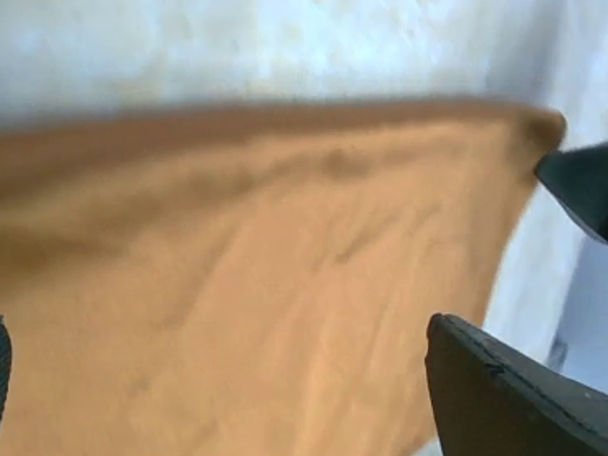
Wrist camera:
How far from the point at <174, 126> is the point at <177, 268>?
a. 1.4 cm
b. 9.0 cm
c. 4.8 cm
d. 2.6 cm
c. 4.8 cm

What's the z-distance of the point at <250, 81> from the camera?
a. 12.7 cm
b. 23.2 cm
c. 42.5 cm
b. 23.2 cm

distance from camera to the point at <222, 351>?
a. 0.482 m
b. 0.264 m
b. 0.264 m

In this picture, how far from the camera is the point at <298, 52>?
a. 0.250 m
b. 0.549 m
a. 0.250 m

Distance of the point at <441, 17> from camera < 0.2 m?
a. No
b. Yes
a. No

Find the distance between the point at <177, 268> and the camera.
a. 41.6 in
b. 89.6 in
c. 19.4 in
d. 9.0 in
d. 9.0 in

